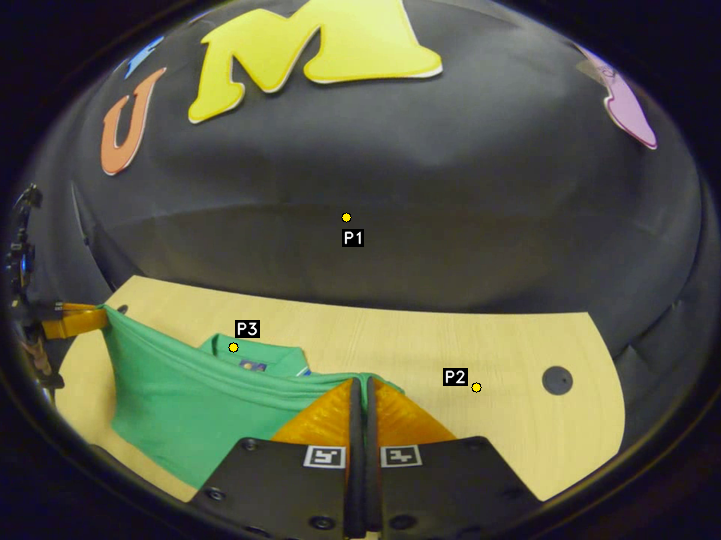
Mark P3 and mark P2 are 33.0 cm apart.
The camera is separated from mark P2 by 22.9 cm.
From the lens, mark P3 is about 29.7 cm away.
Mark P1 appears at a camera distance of 28.4 cm.
